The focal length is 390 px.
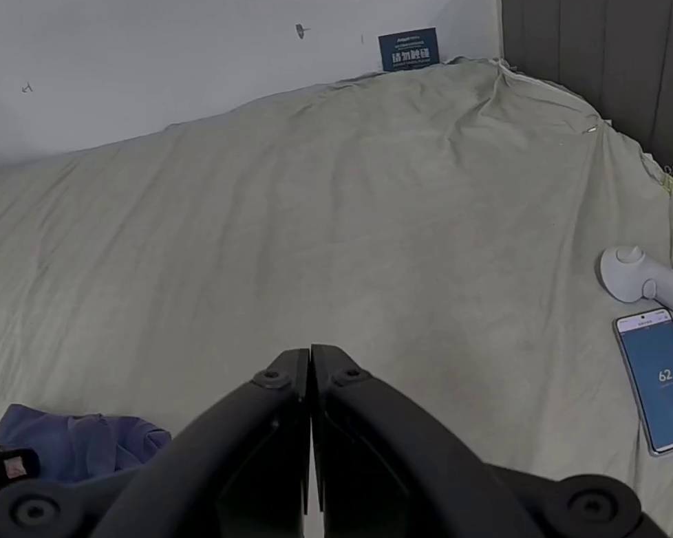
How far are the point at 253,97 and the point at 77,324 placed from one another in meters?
0.868

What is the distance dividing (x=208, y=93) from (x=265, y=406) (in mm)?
1192

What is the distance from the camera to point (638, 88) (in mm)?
459

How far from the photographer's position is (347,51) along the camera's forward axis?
1014 millimetres

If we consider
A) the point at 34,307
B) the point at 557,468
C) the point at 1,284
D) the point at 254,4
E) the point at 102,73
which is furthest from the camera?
the point at 102,73

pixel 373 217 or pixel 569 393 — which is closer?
pixel 569 393

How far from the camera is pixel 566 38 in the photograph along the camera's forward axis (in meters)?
0.610

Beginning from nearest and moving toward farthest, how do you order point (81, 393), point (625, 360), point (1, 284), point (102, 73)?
point (625, 360)
point (81, 393)
point (1, 284)
point (102, 73)

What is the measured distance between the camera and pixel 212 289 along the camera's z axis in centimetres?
50.4

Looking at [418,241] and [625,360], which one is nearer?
[625,360]

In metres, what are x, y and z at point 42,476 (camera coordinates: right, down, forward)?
(-0.295, 0.239, 0.303)

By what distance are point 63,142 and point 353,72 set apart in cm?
105.3

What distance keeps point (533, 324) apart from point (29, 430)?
571 mm

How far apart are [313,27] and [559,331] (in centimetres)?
100.1

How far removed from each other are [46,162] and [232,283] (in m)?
1.080

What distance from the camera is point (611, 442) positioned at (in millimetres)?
272

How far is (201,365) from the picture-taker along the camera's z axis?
420 mm

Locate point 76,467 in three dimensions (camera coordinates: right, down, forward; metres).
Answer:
(-0.257, 0.222, 0.320)

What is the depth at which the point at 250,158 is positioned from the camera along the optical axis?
0.755m

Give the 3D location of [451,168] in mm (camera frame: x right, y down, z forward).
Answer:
(185, -155, 591)

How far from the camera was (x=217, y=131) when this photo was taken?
915 mm

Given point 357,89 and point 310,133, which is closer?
point 310,133

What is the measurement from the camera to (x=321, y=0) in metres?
0.907
